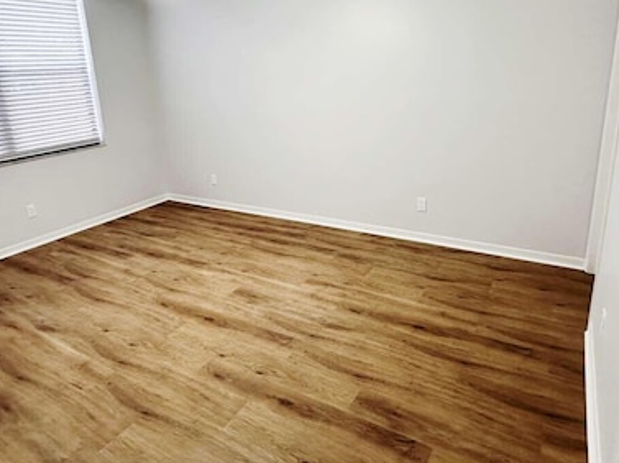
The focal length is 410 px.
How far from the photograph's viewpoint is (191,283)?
3.08 m

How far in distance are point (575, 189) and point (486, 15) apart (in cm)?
136

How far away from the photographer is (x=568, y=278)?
296 centimetres

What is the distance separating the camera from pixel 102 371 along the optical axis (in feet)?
7.23

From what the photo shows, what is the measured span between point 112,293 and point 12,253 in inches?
57.0

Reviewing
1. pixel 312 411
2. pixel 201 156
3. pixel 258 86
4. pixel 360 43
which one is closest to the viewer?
pixel 312 411

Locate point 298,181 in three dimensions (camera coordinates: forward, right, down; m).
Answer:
(4.09, -0.13, -0.53)

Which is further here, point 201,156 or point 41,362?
point 201,156

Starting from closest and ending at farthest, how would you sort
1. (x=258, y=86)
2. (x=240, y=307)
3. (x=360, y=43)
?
1. (x=240, y=307)
2. (x=360, y=43)
3. (x=258, y=86)

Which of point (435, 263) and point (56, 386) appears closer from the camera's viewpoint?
point (56, 386)

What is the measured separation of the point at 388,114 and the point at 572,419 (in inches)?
92.5

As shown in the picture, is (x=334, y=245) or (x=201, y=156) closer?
(x=334, y=245)

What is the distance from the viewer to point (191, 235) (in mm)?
3955

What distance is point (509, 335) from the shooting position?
2.38m

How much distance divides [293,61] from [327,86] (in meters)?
0.42

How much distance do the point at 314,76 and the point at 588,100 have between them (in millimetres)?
2071

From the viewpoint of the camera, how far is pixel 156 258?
3.50m

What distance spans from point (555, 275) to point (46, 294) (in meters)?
3.63

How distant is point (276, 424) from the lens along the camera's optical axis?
1.88m

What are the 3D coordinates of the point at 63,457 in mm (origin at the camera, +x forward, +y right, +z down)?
(1744, -1004, 898)

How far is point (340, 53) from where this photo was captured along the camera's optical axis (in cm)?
337

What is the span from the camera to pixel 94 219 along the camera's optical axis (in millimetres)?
4298

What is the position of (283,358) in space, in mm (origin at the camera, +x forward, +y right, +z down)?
(2275, -147, 657)
